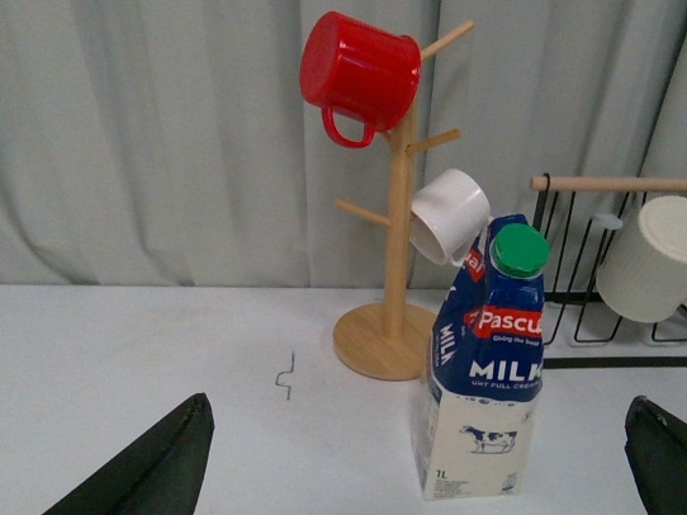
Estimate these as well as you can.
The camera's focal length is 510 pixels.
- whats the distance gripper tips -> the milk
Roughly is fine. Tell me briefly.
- My estimate: 8 inches.
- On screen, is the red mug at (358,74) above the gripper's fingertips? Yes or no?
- Yes.
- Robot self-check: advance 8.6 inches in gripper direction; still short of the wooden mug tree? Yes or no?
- Yes.
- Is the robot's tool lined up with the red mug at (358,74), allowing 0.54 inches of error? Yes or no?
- No.
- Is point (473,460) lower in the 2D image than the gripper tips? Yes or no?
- Yes.
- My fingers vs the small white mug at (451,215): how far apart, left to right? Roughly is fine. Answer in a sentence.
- It's 3 inches right.
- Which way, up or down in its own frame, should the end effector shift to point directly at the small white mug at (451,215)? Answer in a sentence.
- Shift down.
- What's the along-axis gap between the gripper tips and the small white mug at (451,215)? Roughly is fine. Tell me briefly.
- Close to 14 inches.
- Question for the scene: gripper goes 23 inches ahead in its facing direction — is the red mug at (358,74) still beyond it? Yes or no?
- No.
